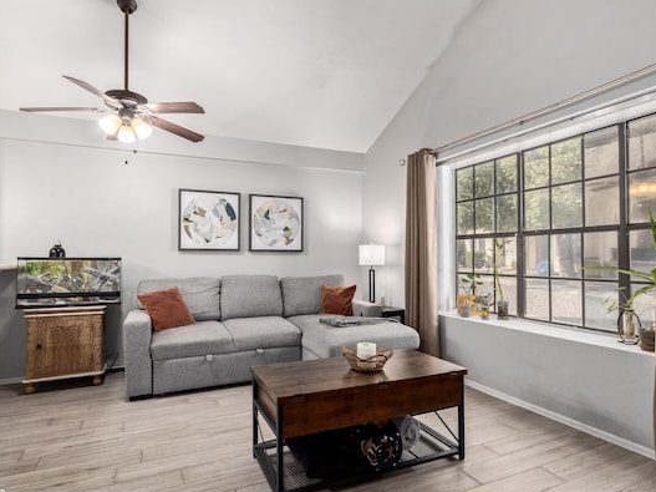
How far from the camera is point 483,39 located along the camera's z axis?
3.40 metres

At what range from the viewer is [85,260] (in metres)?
3.56

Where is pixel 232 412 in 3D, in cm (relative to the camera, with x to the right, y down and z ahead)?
(-72, 124, 288)

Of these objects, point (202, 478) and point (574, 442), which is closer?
point (202, 478)

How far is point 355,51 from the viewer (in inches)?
142

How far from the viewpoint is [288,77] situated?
380cm

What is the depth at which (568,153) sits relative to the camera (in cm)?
314

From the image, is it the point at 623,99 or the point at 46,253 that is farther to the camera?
the point at 46,253

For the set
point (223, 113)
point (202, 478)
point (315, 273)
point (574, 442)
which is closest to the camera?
point (202, 478)

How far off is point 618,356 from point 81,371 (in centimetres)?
404

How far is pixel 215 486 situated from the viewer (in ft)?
6.38

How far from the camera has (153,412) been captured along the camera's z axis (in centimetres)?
287

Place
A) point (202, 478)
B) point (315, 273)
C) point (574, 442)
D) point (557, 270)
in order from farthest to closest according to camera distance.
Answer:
point (315, 273) → point (557, 270) → point (574, 442) → point (202, 478)

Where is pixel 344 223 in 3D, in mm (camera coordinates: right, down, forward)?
(206, -292, 5184)

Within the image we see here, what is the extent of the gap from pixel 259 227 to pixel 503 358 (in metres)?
2.90

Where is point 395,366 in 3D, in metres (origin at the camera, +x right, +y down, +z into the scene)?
(0.39, 0.70, 2.28)

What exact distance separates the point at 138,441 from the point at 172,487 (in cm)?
63

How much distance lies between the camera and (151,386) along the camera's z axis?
3165 mm

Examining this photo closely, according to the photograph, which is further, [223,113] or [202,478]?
[223,113]

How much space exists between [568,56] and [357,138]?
2500 millimetres

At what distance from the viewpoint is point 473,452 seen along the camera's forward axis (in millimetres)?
2309

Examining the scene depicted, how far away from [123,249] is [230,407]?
2114 millimetres

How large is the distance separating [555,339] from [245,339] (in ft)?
7.99
